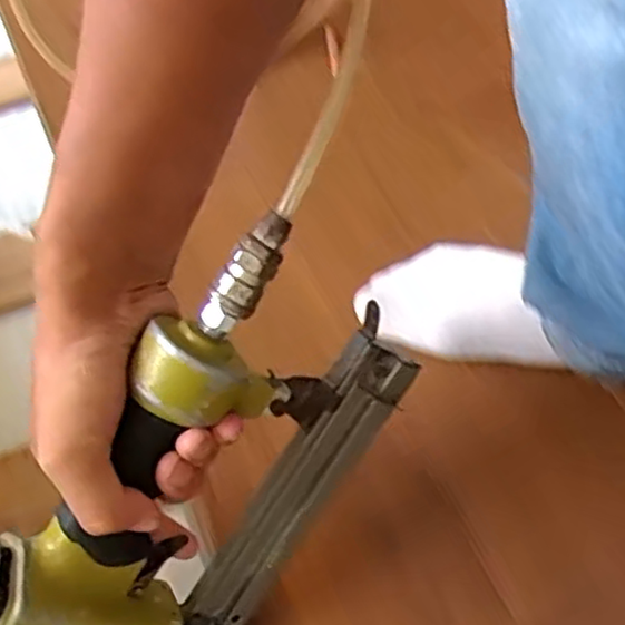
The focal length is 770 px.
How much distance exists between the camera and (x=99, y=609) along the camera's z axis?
37.1 cm

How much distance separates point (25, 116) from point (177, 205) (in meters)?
0.504

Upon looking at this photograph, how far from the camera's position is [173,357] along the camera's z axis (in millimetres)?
339

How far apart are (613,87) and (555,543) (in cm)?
30.4

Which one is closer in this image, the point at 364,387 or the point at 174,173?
the point at 174,173

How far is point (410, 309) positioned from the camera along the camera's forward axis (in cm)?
56.5

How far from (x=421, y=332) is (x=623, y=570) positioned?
0.205 metres

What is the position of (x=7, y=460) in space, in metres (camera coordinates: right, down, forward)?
(-0.218, 0.106, 0.548)

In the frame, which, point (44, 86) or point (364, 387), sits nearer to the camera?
point (364, 387)

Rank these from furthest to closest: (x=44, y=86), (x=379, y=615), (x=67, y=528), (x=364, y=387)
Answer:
(x=44, y=86) → (x=379, y=615) → (x=364, y=387) → (x=67, y=528)

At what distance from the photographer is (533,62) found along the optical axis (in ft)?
1.050

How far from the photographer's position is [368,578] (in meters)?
0.473

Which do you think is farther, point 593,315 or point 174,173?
point 593,315

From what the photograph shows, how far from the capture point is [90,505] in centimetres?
33.2

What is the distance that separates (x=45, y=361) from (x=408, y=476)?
0.259 metres

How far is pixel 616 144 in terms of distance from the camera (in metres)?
0.292

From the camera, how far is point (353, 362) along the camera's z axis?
402 millimetres

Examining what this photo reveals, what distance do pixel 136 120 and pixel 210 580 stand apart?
25.3 centimetres

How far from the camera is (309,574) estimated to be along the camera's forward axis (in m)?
0.475

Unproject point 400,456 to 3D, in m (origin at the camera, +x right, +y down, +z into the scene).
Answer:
(0.060, 0.097, 0.516)

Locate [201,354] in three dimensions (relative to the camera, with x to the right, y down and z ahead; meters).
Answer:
(-0.051, 0.019, 0.351)

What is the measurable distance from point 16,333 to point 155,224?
32.1cm

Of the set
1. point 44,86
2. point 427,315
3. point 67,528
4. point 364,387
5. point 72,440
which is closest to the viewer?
point 72,440
